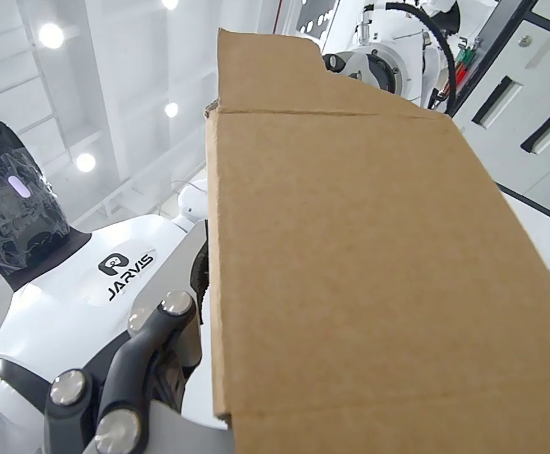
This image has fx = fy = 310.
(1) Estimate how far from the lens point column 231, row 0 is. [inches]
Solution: 209 in
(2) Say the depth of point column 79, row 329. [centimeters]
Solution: 30 cm
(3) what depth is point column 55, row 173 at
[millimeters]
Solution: 3922 mm
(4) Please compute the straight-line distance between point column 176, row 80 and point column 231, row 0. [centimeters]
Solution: 181 cm
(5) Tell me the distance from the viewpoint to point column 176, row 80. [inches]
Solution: 197 in
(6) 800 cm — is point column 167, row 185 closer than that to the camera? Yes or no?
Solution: yes
